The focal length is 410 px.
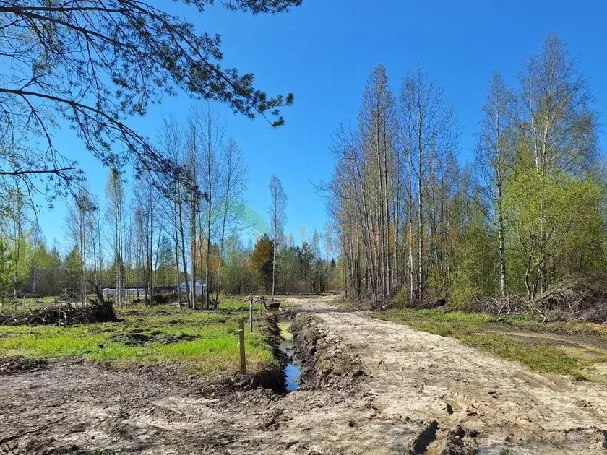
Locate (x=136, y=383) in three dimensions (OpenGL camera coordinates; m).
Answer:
(-3.28, -3.08, -8.07)

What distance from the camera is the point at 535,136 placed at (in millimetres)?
20724

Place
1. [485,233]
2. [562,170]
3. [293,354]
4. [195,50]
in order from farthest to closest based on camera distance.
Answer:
[485,233], [562,170], [293,354], [195,50]

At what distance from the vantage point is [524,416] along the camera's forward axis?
5050mm

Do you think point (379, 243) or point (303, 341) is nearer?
point (303, 341)

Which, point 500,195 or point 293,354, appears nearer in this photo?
point 293,354

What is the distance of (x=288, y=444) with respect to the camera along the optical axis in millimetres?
4439

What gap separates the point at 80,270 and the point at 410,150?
33.5m

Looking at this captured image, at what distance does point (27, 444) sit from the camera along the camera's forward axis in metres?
4.70

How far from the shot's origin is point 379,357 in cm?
939

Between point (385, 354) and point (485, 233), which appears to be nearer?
point (385, 354)

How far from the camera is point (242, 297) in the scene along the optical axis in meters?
53.4

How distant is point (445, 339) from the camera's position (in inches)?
467

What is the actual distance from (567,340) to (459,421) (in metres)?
8.87

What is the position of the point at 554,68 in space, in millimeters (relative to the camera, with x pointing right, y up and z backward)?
(12740, 8061, -20300)

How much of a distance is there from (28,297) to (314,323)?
46.2m

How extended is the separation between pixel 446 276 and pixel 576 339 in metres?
13.2

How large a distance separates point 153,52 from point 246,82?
1.16m

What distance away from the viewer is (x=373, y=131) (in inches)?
1066

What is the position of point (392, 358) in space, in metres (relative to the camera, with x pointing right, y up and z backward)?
(2.04, -3.02, -9.18)

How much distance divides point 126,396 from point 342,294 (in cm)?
3966

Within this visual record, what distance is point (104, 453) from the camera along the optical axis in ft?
14.5

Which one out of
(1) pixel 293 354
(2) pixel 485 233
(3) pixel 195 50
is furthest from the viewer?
(2) pixel 485 233
